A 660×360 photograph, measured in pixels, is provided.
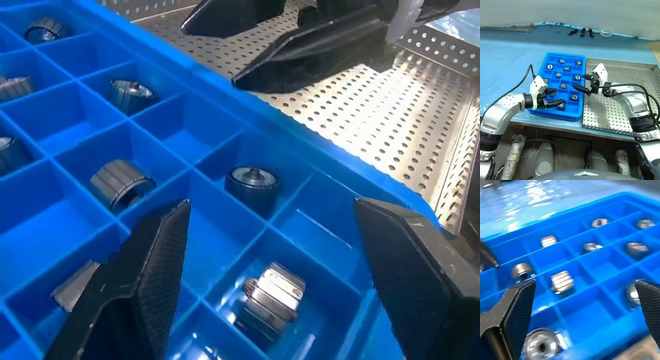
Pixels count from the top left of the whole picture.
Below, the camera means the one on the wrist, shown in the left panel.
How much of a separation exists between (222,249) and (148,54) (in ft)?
0.524

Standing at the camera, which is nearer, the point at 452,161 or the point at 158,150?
the point at 158,150

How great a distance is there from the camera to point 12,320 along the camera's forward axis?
0.106 m

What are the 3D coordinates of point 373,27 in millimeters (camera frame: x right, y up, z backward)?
(56, 66, -123)

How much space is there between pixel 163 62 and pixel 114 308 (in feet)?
0.654

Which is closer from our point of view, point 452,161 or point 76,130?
point 76,130

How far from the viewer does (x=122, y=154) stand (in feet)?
0.652

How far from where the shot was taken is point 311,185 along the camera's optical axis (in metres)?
0.187

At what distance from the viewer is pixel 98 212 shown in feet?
0.498

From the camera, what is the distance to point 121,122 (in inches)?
7.32

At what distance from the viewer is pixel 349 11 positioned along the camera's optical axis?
0.431 feet

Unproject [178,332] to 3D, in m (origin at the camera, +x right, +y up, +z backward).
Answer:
(-0.027, -0.065, -0.127)

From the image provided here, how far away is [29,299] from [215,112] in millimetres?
150

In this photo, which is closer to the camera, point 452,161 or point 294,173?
point 294,173

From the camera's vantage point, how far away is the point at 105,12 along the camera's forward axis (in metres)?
0.245

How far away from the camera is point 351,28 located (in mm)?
123

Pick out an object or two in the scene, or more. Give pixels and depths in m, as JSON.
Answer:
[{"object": "roller", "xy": [252, 184], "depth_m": 0.180}]

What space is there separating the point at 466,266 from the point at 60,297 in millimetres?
141
